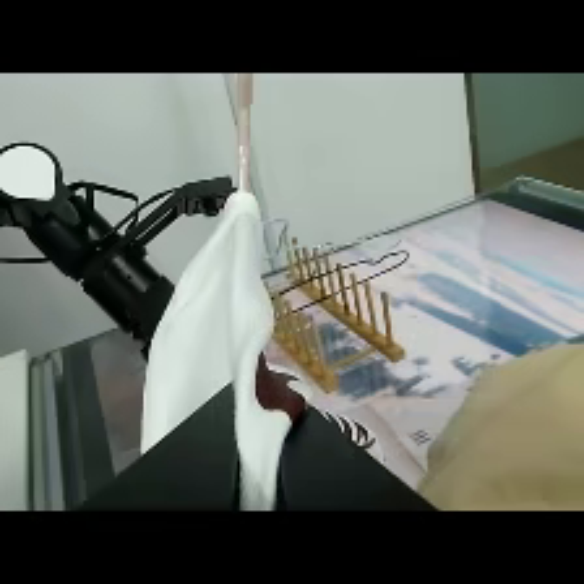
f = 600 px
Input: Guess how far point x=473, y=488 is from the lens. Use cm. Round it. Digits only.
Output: 55
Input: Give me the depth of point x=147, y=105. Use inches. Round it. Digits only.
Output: 40
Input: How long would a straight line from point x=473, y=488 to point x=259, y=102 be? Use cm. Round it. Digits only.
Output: 80
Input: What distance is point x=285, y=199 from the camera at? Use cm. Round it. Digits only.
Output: 120
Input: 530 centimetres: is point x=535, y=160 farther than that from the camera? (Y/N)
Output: N
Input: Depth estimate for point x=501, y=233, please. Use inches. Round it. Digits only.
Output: 46
